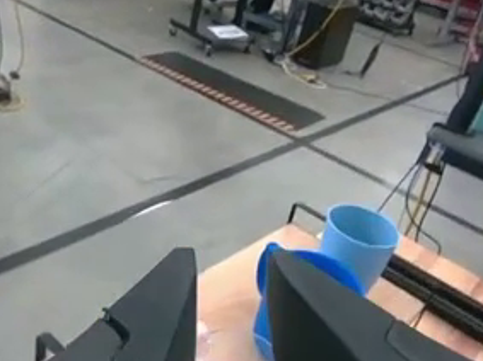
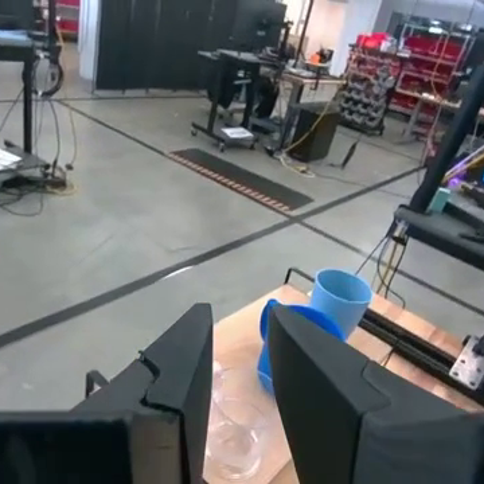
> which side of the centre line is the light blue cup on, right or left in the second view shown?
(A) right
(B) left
(A) right
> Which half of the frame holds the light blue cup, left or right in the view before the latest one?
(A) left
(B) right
(B) right
